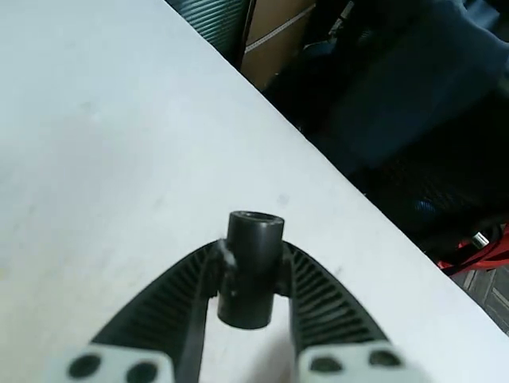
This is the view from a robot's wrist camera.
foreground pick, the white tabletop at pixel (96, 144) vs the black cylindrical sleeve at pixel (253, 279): The black cylindrical sleeve
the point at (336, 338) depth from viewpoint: 8.6 cm
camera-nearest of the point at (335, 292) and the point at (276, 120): The point at (335, 292)
